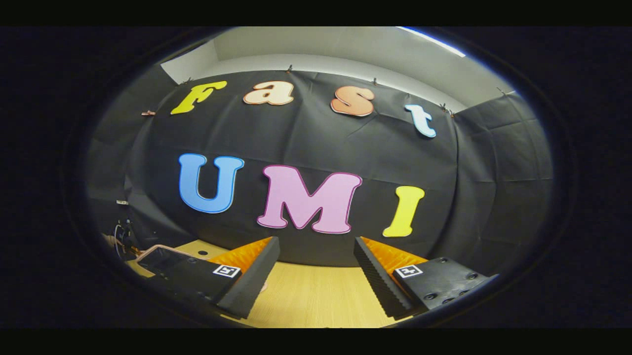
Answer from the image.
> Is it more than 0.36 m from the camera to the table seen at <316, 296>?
Yes
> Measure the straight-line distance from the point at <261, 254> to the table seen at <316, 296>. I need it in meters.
0.588 m
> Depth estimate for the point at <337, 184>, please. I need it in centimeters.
55.7 cm
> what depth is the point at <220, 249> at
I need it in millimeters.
645 mm
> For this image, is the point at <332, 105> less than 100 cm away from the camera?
Yes
